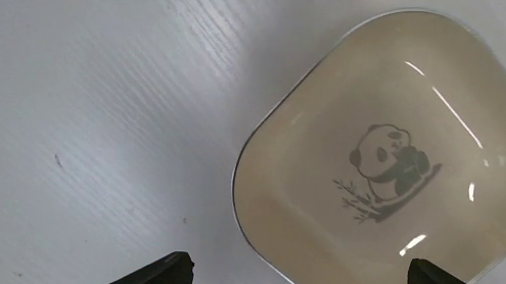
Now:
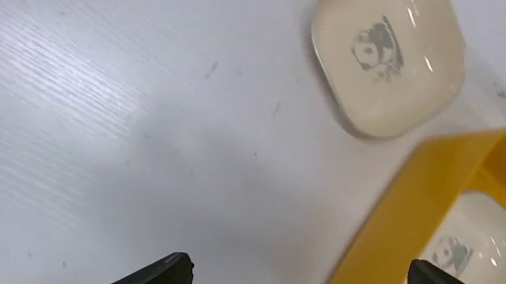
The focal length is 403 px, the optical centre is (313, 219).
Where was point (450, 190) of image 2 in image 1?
out of view
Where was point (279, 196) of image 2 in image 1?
out of view
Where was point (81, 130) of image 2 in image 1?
out of view
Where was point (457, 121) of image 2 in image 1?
out of view
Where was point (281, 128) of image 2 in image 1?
out of view
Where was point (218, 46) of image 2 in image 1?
out of view
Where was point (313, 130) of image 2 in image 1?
out of view
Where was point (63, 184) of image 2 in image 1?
out of view
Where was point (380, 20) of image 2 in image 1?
out of view
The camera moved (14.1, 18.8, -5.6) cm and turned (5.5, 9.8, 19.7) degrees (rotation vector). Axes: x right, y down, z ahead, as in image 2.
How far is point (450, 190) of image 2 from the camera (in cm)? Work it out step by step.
Match in image 1: out of view, so can't triangulate
Depth ~ 31.9 cm
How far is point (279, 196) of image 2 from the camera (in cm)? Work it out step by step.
Match in image 1: out of view, so can't triangulate
Depth ~ 37.6 cm
